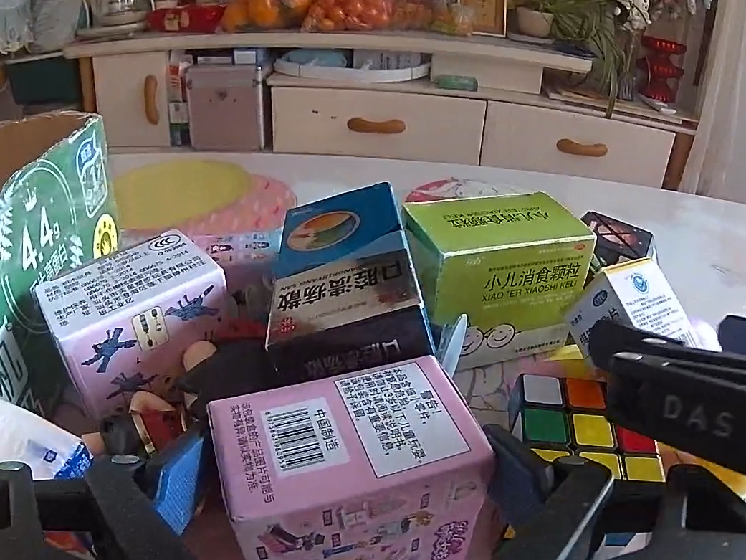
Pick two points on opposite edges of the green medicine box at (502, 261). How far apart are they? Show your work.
Actual size: about 7.9 cm
Edges: (496, 197), (512, 359)
Size in pixels = sqrt((512 - 496)^2 + (359 - 197)^2) = 163 px
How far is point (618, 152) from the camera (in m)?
1.205
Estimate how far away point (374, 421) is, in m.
0.136
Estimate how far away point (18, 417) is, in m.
0.131
